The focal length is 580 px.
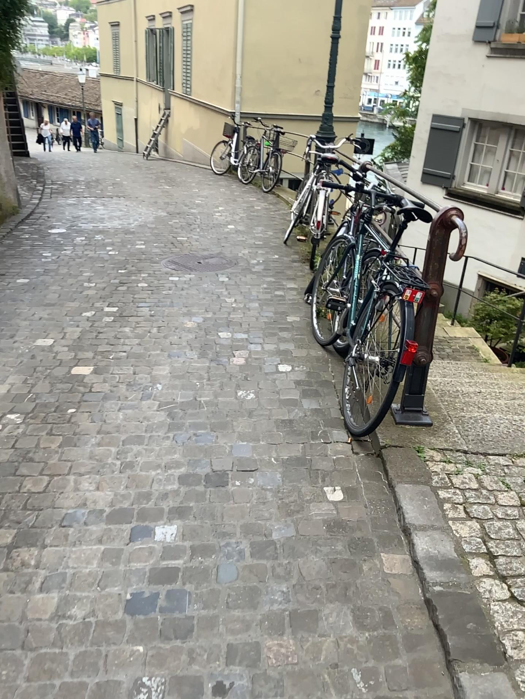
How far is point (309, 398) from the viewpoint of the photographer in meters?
2.94

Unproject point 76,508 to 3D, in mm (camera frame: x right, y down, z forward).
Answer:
(-675, 607, 2115)

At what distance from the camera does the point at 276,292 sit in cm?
465

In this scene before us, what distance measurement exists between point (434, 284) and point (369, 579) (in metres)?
1.23

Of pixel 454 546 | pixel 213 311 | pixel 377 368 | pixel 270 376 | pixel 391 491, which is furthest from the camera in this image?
pixel 213 311

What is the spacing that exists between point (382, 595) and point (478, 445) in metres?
0.98

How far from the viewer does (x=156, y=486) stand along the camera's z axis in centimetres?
224

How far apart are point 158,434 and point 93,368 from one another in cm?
83

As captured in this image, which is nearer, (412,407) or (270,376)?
(412,407)

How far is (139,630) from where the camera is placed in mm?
1637

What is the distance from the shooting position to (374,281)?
8.53 ft

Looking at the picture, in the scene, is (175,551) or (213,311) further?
(213,311)

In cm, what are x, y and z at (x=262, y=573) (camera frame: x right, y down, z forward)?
(0, 74, 184)

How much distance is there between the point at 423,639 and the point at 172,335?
8.16 ft

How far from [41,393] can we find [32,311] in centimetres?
131

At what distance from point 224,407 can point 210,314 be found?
1371mm

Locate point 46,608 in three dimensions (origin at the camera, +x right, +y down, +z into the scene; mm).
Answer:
(-633, 787, 1705)

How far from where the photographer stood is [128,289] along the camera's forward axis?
457cm

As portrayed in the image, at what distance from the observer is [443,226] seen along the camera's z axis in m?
2.31

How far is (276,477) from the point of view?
2311mm

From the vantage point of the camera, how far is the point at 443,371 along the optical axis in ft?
12.9

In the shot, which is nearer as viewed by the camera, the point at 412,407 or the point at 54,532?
the point at 54,532

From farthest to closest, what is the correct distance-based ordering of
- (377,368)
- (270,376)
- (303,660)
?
(270,376), (377,368), (303,660)
